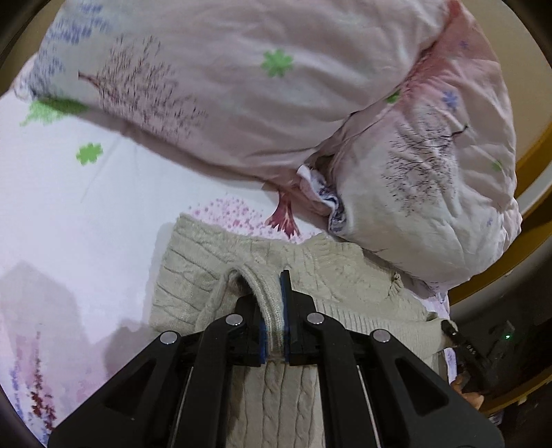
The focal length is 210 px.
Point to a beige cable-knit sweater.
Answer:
[206,261]

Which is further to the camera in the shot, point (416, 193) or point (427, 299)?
point (427, 299)

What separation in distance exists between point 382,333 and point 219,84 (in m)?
0.167

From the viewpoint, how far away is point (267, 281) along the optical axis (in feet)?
0.316

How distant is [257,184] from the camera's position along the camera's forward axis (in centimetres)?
22.5

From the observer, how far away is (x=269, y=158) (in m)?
0.193

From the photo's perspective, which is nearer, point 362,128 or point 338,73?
point 338,73

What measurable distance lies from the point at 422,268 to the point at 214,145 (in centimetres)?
34.9

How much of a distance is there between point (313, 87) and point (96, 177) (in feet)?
0.588

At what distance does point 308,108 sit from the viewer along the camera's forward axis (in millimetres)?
155

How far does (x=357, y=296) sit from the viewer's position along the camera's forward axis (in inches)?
8.93

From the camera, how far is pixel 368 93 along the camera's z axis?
0.518 ft

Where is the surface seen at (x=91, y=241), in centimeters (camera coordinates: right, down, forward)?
(-11.5, 1.0, 9.6)

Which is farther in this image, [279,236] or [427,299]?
[427,299]

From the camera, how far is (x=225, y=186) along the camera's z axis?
19.6 centimetres

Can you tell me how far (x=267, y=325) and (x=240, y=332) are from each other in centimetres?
1.1

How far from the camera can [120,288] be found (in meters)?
0.097

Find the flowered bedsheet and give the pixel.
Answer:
(69, 214)

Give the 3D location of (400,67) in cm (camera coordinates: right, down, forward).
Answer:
(12.0, -15.0, 13.5)
